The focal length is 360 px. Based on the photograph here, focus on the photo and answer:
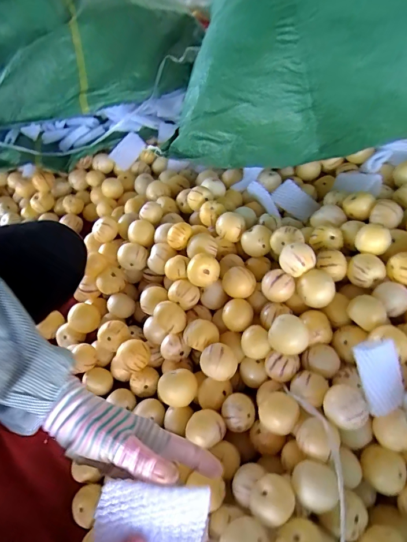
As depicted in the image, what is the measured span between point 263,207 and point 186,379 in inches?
14.67

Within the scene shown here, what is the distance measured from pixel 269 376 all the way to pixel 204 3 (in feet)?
5.58

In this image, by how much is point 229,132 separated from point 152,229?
22.1cm

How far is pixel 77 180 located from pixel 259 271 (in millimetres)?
539

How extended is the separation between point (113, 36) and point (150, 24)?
0.10 meters

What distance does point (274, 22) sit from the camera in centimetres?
55.1

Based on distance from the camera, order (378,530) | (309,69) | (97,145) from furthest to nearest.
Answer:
(97,145), (309,69), (378,530)

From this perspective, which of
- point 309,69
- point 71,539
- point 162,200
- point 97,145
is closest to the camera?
point 71,539

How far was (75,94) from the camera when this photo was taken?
84.9 cm

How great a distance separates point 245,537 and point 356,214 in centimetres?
49.5

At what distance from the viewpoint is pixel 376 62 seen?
0.52 metres

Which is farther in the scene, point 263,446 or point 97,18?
point 97,18

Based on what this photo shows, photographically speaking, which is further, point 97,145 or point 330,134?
point 97,145

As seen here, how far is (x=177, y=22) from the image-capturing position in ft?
3.03

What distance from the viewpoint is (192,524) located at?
0.28 meters

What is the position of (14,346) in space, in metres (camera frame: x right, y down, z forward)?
(-0.179, 0.072, 0.338)

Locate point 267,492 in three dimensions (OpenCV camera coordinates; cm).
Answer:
(7.1, 24.5, 39.5)

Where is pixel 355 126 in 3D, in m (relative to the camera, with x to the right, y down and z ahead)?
(0.250, -0.238, 0.588)

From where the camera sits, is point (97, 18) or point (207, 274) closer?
point (207, 274)

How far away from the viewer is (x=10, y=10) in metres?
0.86

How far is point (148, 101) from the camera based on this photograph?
2.840ft

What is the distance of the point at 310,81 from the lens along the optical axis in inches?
22.25

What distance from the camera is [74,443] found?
1.050 feet
